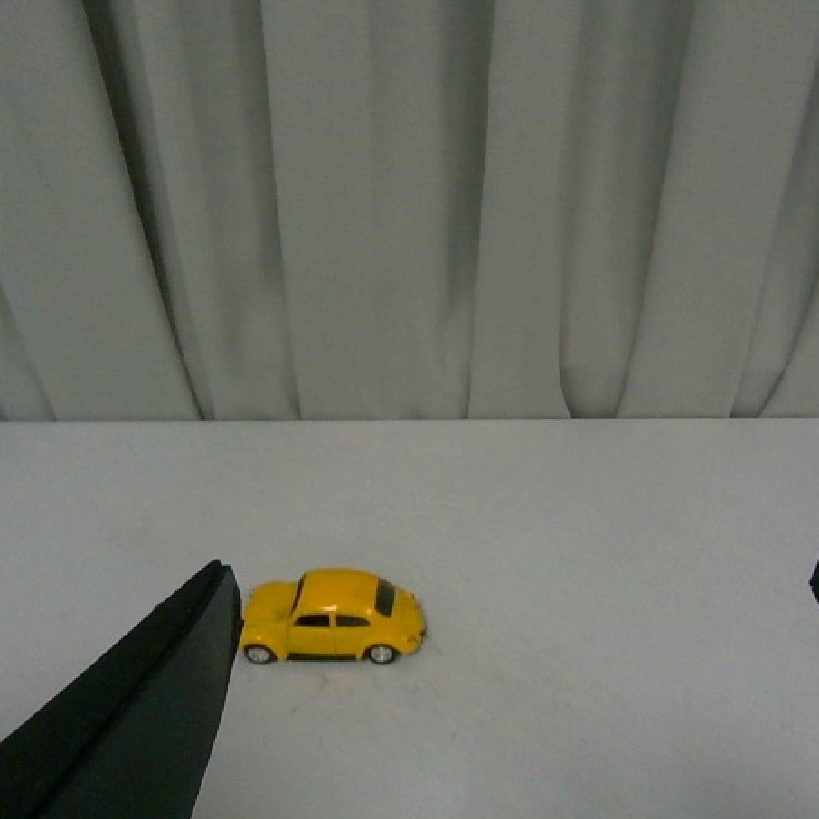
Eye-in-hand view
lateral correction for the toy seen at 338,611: Left.
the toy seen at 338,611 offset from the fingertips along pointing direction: 7.5 inches.
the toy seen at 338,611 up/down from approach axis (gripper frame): Down: 8.2 inches.
